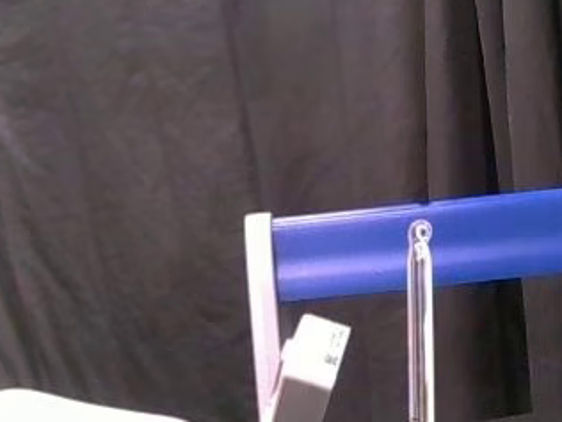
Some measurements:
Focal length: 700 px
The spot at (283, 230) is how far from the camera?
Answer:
0.58 metres
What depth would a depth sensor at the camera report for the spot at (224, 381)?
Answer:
1.41 metres
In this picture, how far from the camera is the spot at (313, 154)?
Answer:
1.27 metres
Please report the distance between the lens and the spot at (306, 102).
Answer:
1.26 metres
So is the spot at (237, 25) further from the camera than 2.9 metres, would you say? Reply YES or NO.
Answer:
NO
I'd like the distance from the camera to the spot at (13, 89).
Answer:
1.50 metres
